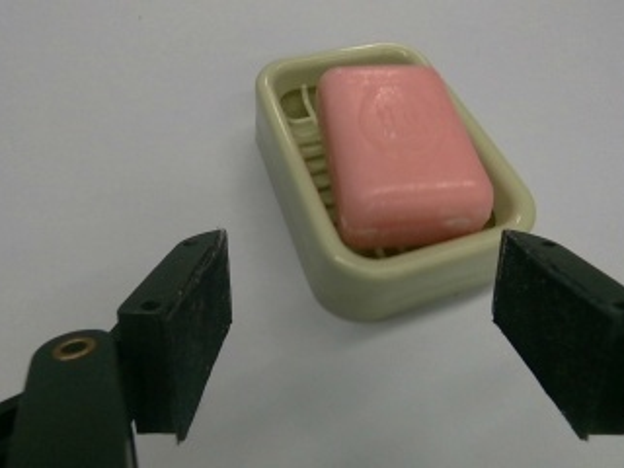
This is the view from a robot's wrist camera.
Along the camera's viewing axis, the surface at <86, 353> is 6.6 centimeters out.
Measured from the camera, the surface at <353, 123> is 16.3 centimeters away.
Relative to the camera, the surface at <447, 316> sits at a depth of 16.6 centimeters.
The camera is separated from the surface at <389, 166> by 15.2 centimeters.
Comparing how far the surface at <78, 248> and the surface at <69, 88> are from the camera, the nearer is the surface at <78, 248>.
